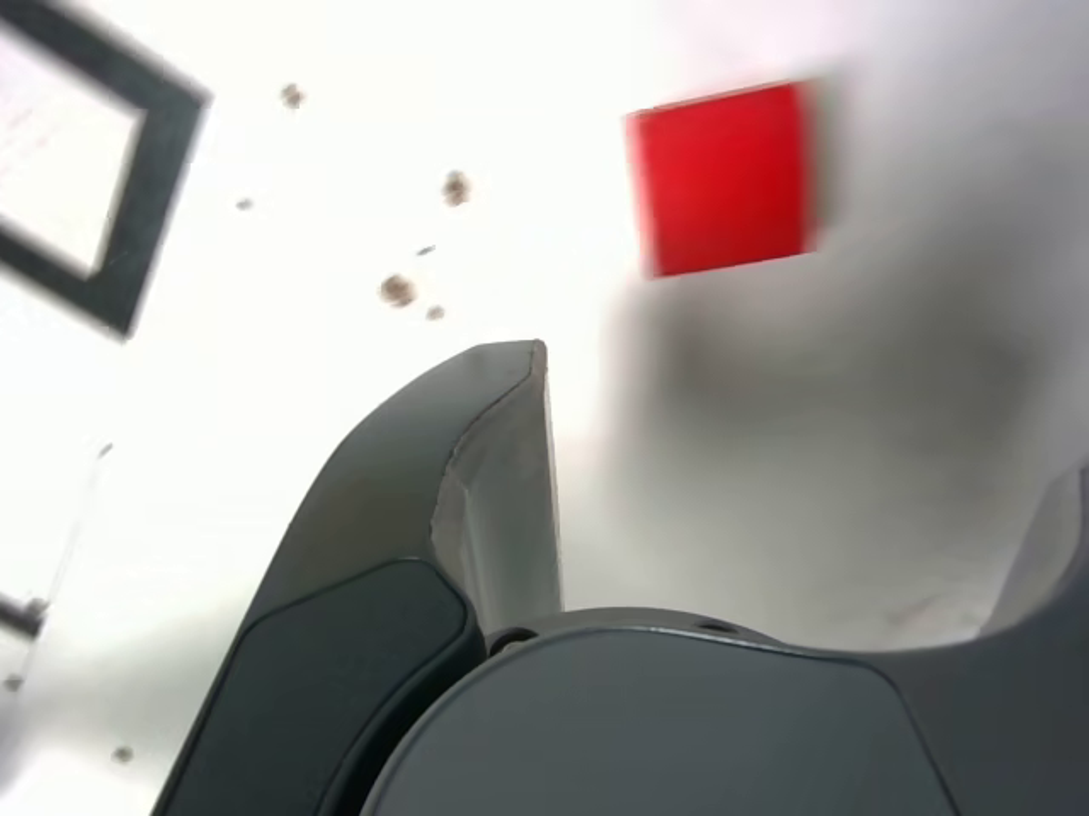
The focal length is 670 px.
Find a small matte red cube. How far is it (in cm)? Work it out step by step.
Pixel: (720, 160)
Edge pixels: (640, 192), (803, 169)
Size in the image = sqrt((803 - 640)^2 + (192 - 169)^2) = 165 px
Physical size: about 4.0 cm
Distance = focal length * physical size / size in the image = 670 * 4.0 / 165 = 16.2 cm
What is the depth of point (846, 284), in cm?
20.4
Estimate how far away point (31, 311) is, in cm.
24.3
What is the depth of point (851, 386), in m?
0.218
